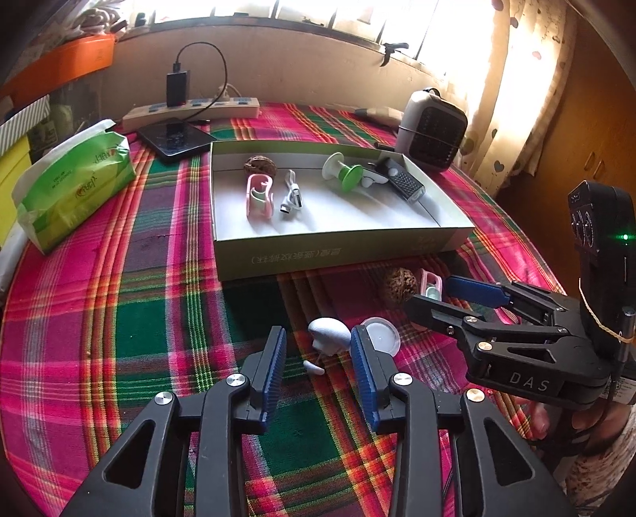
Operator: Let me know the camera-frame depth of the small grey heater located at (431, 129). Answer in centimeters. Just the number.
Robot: 31.1
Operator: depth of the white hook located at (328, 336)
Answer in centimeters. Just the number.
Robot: 12.1
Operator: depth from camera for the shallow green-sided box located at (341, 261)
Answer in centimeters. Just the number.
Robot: 17.5
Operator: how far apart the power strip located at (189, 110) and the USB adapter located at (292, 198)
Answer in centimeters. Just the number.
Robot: 30.1
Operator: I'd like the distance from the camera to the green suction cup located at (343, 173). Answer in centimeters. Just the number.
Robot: 23.5
